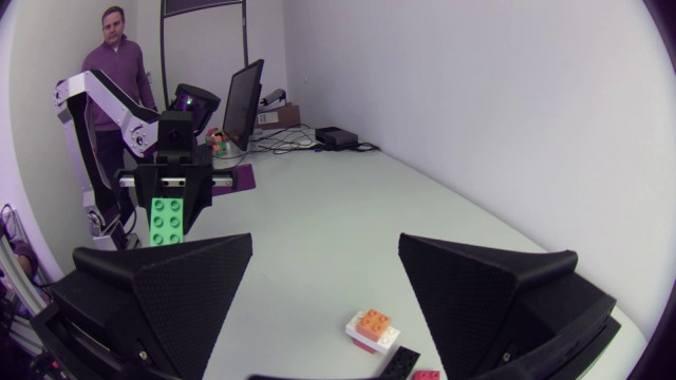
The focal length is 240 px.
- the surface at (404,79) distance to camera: 784 millimeters.
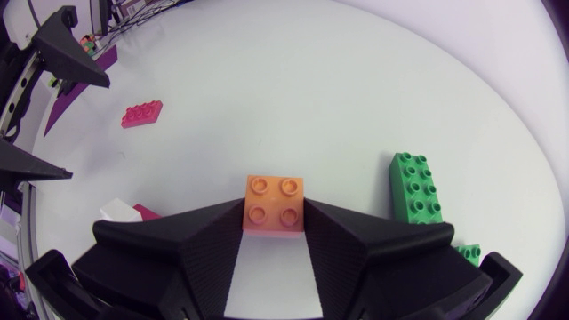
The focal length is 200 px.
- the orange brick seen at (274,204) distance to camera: 99 millimeters.
